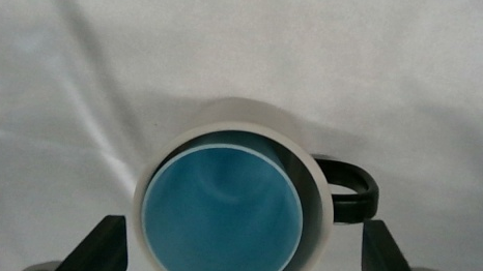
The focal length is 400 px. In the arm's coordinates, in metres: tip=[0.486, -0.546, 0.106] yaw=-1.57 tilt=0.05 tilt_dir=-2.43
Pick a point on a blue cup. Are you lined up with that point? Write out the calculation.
Blue cup: at (222, 208)
Where the gripper would land: (250, 165)
Offset right in the image ≈ -0.017 m
Offset up in the image ≈ -0.023 m
Image right, in the arm's axes = (cos(yaw), sin(yaw)) = (cos(-1.57), sin(-1.57)) = (0.001, -1.000)
Image up, in the arm's axes = (-sin(yaw), cos(yaw)) = (1.000, 0.001)
Move = offset right × image right + offset up × image up = -0.017 × (0.001, -1.000) + (-0.023) × (1.000, 0.001) = (-0.023, 0.017) m
Target = tip + move = (0.486, -0.546) + (-0.023, 0.017) = (0.463, -0.529) m
Length of the move = √((-0.023)² + 0.017²) = 0.029 m
Lined up (within 0.02 m)? 0.029 ≥ 0.02, so no
